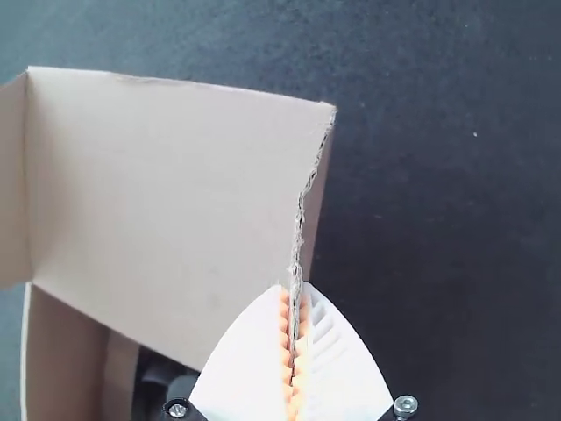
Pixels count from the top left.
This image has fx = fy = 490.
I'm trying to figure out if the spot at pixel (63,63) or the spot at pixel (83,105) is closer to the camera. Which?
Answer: The spot at pixel (83,105) is nearer the lens.
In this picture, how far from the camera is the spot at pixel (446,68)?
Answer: Its depth is about 0.270 m.
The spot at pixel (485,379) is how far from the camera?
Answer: It's roughly 0.252 m from the lens.
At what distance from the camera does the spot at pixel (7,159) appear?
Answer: The camera is 0.210 m from the spot at pixel (7,159).
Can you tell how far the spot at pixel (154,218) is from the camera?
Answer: The depth is 0.196 m.
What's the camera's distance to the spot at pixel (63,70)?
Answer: I'd estimate 0.197 m.
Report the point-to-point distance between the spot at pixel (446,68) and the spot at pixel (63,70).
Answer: About 0.219 m.
